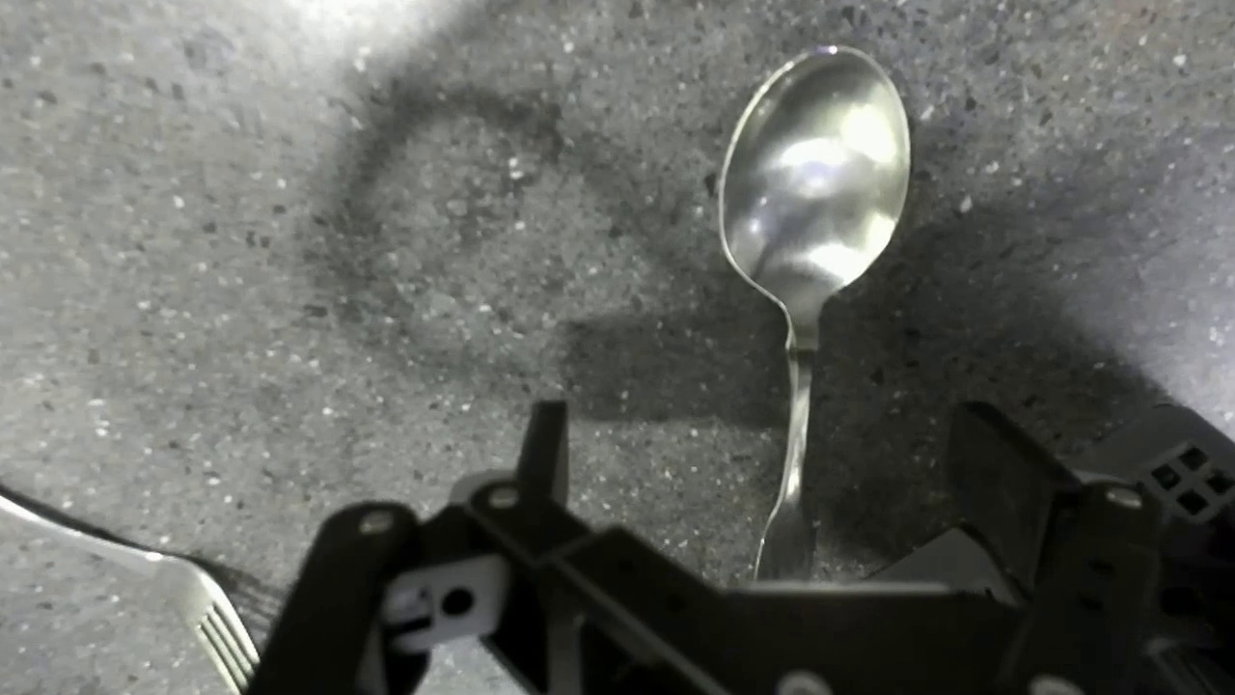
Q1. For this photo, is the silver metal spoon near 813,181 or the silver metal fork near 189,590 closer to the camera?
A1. The silver metal spoon

